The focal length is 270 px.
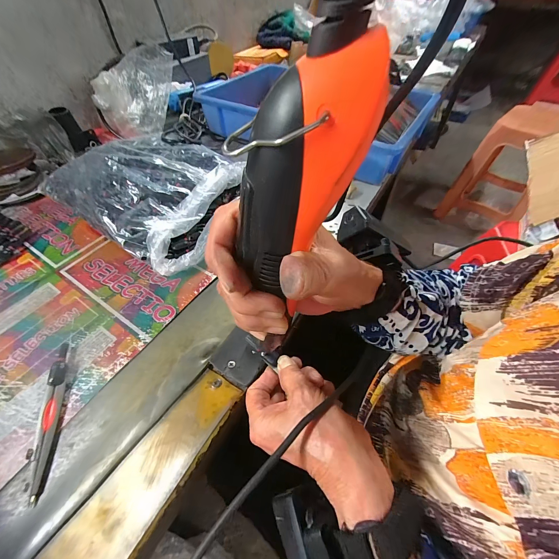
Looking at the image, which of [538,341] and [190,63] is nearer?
[538,341]

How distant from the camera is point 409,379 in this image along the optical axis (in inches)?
12.83

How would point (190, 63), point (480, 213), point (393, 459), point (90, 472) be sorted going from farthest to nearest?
1. point (480, 213)
2. point (190, 63)
3. point (393, 459)
4. point (90, 472)

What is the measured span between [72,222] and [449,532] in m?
0.55

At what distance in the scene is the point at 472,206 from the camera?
131.4 centimetres

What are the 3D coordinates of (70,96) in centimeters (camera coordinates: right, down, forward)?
(-42.9, -37.6, 55.1)

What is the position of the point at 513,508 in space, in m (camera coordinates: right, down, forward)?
(0.136, 0.133, 0.156)

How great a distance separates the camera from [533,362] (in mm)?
171

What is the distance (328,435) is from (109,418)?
0.20 m

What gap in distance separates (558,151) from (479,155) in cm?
86.5

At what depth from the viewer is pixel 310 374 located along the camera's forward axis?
9.55 inches

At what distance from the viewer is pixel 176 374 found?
0.26m

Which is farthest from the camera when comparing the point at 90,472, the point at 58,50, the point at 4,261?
the point at 58,50

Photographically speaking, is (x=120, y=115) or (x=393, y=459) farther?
(x=120, y=115)

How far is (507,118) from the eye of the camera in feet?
3.60

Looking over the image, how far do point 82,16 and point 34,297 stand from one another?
0.56 m

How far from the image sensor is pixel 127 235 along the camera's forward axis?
344 mm

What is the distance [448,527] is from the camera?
17.2cm

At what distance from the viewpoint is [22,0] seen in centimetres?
44.6

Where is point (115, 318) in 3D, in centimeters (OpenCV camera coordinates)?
(-18.8, 4.5, 30.8)

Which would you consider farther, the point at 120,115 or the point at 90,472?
the point at 120,115

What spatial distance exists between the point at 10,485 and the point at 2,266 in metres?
0.28

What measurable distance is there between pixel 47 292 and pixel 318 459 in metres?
0.36
